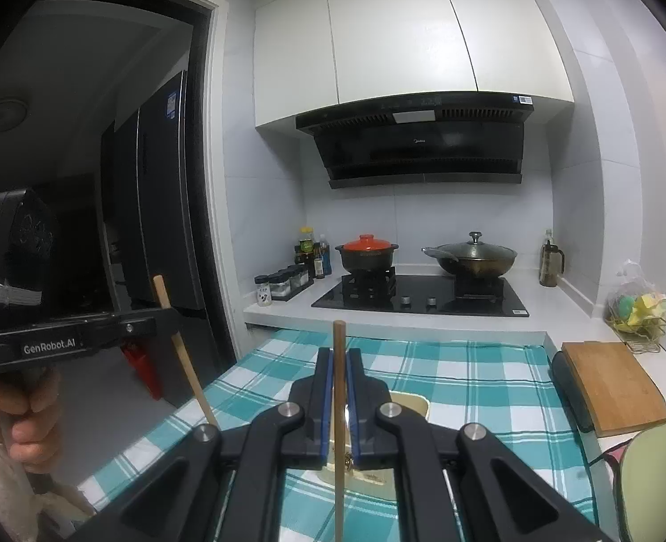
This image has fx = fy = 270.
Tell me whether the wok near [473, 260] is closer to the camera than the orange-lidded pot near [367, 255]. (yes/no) yes
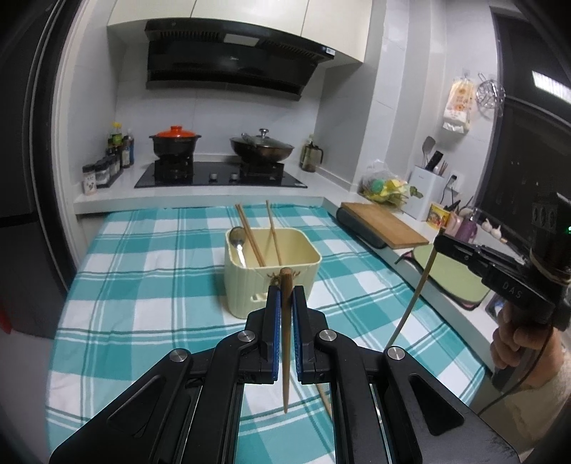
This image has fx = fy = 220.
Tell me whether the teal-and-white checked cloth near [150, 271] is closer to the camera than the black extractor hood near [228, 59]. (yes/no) yes
